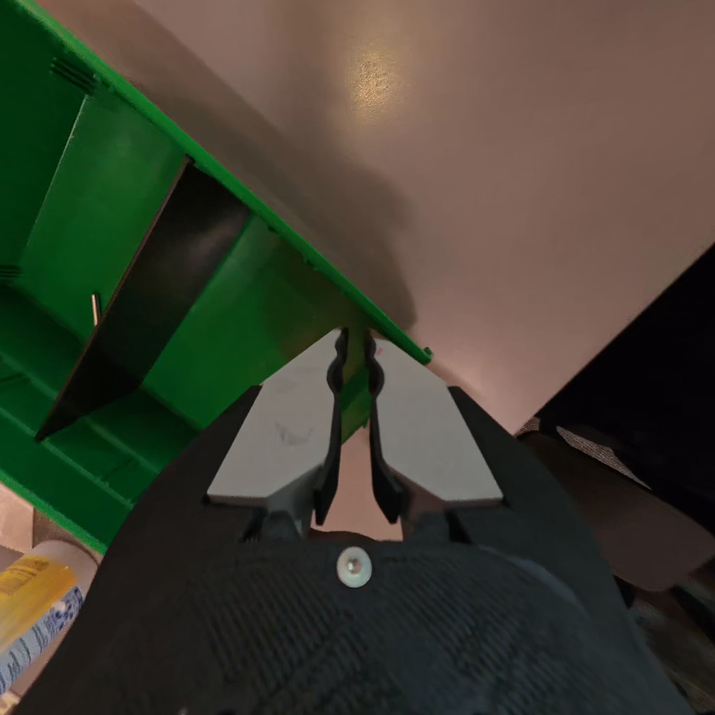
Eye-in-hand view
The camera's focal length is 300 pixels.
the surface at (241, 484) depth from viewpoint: 6.7 cm
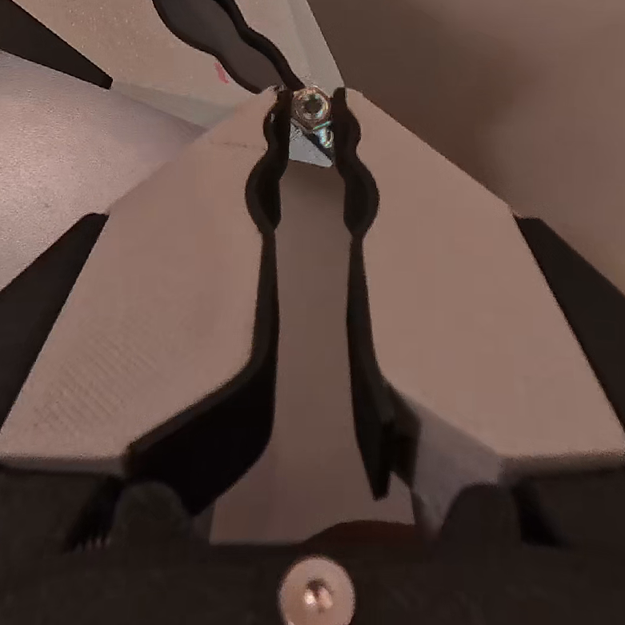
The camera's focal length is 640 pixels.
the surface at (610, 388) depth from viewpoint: 7.5 cm
